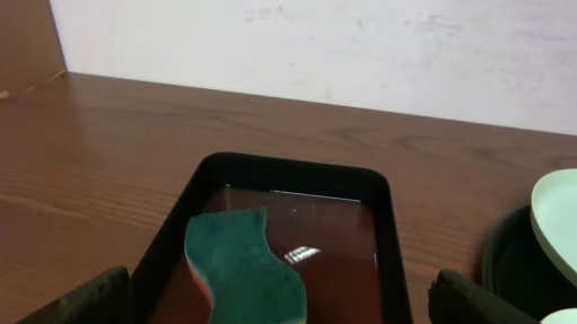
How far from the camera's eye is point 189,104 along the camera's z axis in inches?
22.51

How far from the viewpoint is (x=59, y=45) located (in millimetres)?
628

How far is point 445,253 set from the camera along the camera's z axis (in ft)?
1.09

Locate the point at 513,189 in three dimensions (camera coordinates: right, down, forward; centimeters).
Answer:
(26.1, 3.1, 42.7)

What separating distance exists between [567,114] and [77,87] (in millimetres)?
773

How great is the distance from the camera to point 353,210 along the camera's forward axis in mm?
372

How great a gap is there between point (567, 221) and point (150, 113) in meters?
0.52

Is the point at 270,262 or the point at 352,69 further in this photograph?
the point at 352,69

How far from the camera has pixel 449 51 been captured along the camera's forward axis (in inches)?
20.81

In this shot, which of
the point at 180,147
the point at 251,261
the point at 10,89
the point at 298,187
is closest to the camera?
the point at 251,261

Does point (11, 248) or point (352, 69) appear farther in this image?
point (352, 69)

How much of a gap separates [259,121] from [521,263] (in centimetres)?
35.9

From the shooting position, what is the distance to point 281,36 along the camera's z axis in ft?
1.83

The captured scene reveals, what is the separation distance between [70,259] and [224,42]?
1.301ft

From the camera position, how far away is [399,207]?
0.39 metres

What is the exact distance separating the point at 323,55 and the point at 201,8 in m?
0.20

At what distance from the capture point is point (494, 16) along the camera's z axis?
49.6 cm

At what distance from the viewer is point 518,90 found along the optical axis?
0.54m

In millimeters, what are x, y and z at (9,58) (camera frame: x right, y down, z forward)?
(-424, -158, 544)

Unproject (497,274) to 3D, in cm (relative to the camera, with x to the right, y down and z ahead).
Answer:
(17.3, 9.3, 30.4)

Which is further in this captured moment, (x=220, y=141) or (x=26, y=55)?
(x=26, y=55)

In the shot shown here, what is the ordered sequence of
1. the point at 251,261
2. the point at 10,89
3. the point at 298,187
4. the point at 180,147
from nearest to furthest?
the point at 251,261, the point at 298,187, the point at 180,147, the point at 10,89

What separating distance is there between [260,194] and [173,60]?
1.140 feet
